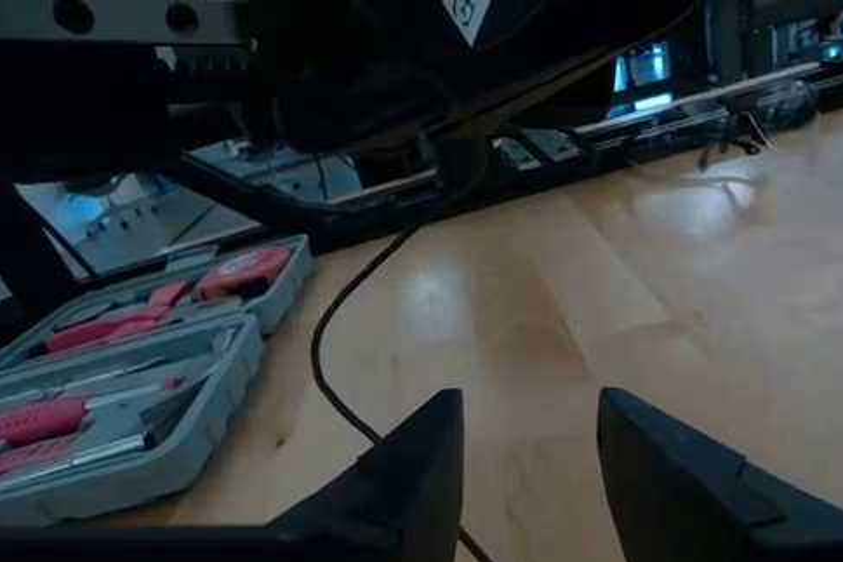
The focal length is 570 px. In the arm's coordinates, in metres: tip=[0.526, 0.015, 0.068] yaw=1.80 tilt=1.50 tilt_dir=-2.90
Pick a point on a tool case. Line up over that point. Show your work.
Tool case: at (82, 435)
Going straight down, the gripper lands: below the picture
Error right in the picture ~ -0.206 m
Error up in the picture ~ 0.114 m
Picture right, in the arm's axes = (cos(yaw), sin(yaw)) = (cos(1.80), sin(1.80)) = (-0.227, 0.974)
Picture up, in the arm's axes = (-sin(yaw), cos(yaw)) = (-0.974, -0.227)
Move = error right * picture right + error up * picture up = -0.206 * (-0.227, 0.974) + 0.114 * (-0.974, -0.227) = (-0.064, -0.227) m
Target = tip + move = (0.526, 0.015) + (-0.064, -0.227) = (0.462, -0.212) m
Distance to move = sqrt((-0.064)**2 + (-0.227)**2) = 0.236 m
Lined up before the move (within 0.02 m)? 0.236 >= 0.02, so no
